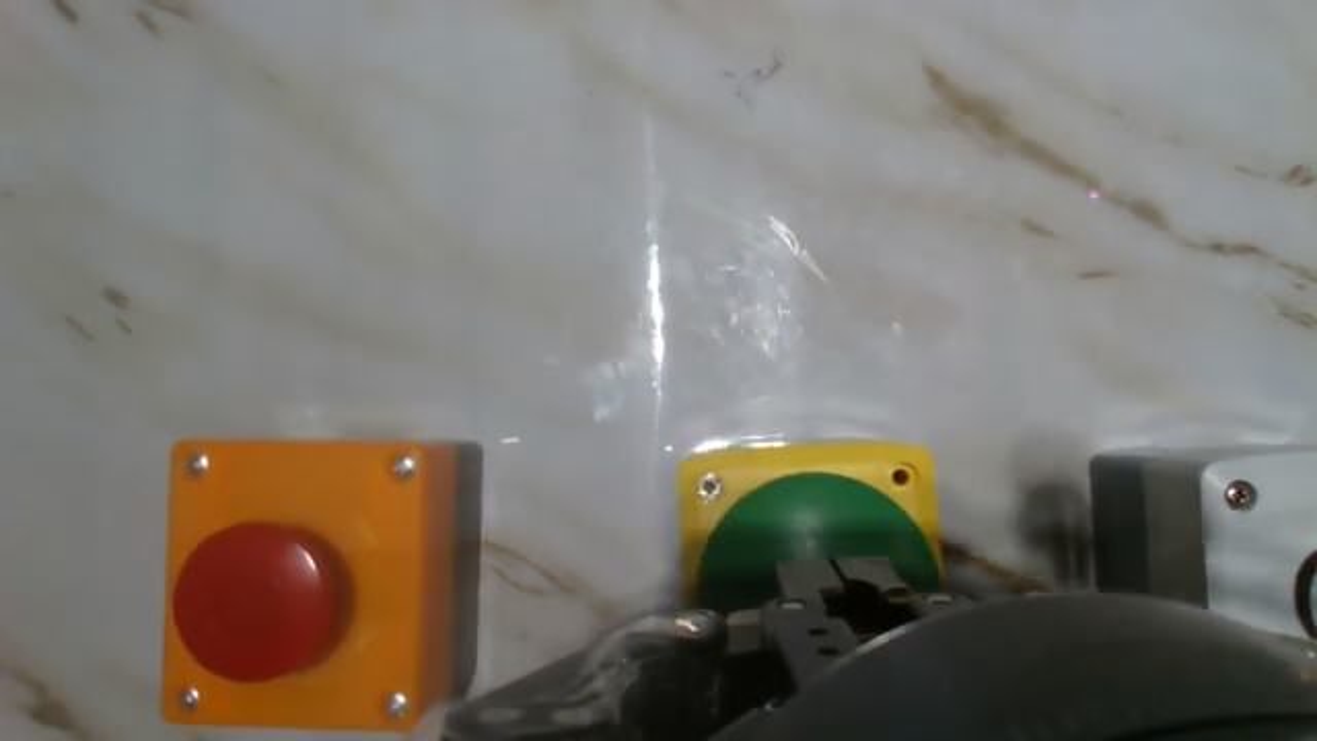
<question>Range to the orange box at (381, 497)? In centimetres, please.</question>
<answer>Close to 25.8 centimetres.</answer>
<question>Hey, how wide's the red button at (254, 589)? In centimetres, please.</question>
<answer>Probably around 4.0 centimetres.</answer>
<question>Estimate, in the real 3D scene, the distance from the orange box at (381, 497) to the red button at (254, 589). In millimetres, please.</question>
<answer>39 millimetres</answer>
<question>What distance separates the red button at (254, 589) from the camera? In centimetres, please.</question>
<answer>Estimated at 23.7 centimetres.</answer>
